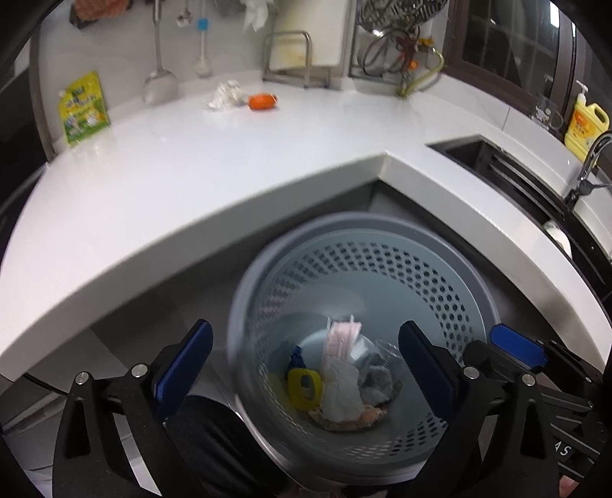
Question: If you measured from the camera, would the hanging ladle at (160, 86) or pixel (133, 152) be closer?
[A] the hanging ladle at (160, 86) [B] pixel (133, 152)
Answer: B

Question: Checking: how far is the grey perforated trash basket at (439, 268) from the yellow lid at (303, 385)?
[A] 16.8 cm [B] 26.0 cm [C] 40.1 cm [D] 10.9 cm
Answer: B

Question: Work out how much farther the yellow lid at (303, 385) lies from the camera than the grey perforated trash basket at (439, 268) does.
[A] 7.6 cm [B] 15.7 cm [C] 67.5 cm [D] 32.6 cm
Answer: A

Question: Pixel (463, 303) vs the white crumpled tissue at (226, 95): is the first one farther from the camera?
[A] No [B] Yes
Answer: A

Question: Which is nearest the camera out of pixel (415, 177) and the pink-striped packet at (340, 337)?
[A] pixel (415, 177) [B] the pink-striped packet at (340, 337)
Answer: A

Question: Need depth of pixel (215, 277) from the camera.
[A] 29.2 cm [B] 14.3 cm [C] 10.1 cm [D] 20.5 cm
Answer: D

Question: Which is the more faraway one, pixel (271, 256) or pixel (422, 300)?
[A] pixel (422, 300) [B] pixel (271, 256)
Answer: A

